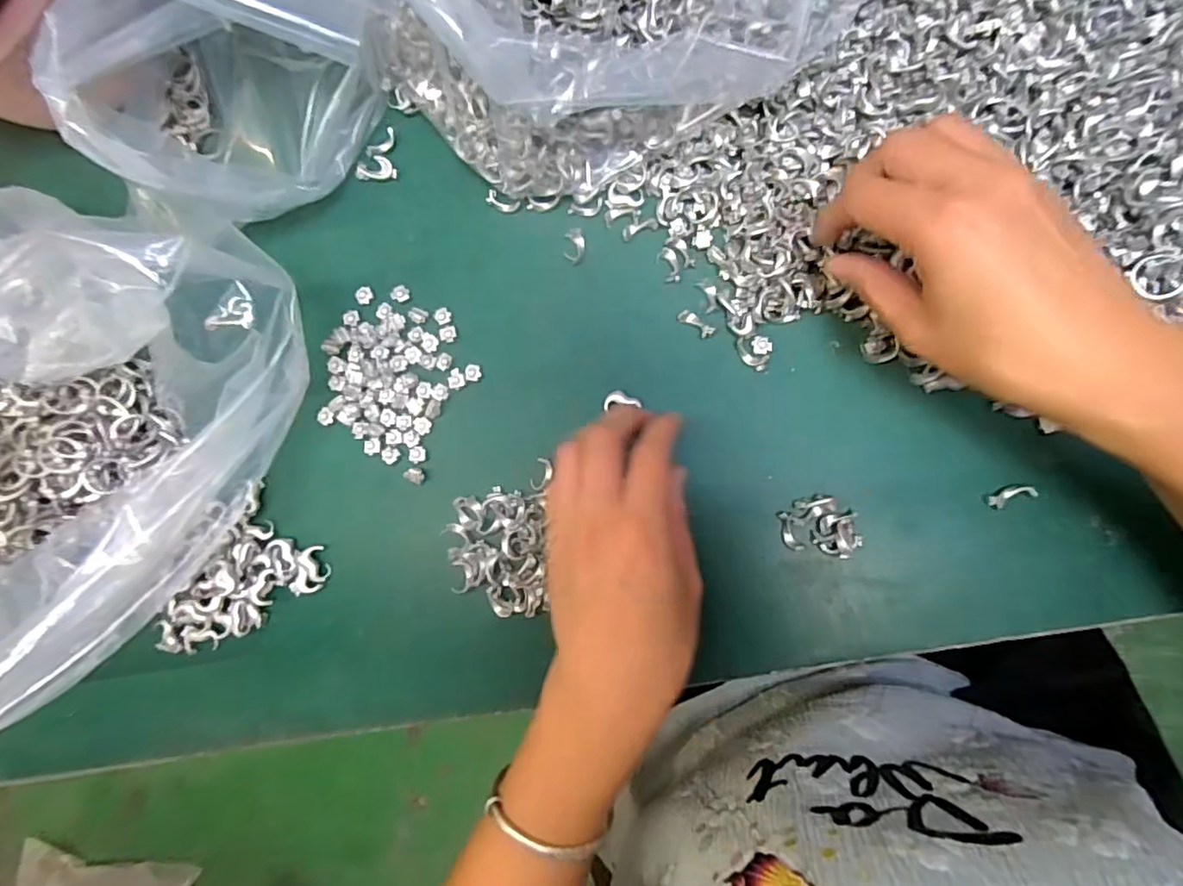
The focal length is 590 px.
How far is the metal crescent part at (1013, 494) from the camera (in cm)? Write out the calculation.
Opposite edges: (985, 503), (1035, 487)
Physical size ~ 2.5 cm
Apparent size = sqrt((1035 - 985)**2 + (503 - 487)**2) = 52 px
Distance from the camera = focal length * physical size / apparent size = 590 * 2.5 / 52 = 28.4 cm
